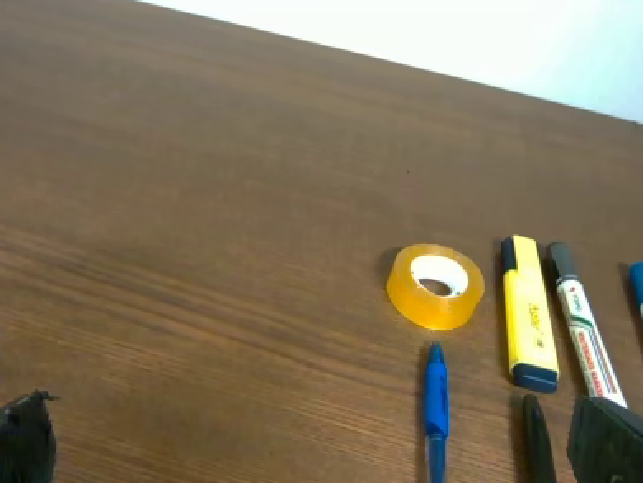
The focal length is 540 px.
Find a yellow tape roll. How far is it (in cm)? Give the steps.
Position in the image: (426, 261)
Endpoints: (392, 265), (475, 306)
Apparent span = √((475 - 392)² + (306 - 265)²) = 93 px
True span ≈ 5.3 cm
Depth = focal length × true span / apparent span = 540 × 5.3 / 93 = 30.8 cm
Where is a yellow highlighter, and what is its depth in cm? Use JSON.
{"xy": [531, 347], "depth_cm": 29.5}
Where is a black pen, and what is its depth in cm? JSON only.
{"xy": [531, 424], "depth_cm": 26.7}
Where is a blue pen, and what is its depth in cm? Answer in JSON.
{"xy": [437, 399], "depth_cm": 26.5}
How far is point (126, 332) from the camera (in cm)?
27.7
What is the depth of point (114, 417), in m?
0.241
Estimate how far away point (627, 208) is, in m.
0.446
